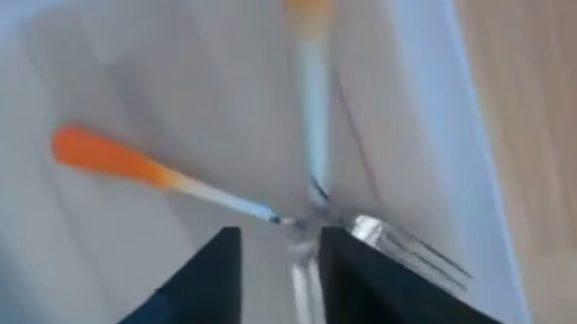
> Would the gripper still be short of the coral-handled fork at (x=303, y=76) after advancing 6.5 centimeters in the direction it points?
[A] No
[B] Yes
B
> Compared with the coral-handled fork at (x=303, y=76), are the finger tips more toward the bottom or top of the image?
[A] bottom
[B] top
A
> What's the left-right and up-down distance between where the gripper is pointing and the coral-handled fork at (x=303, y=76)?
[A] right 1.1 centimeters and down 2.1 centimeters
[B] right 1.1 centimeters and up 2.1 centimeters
B
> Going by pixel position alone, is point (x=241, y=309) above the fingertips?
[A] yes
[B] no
B
